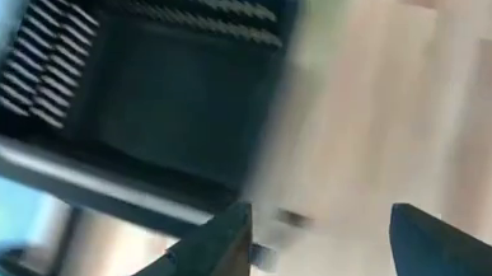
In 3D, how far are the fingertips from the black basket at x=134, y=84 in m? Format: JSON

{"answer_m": 0.356}

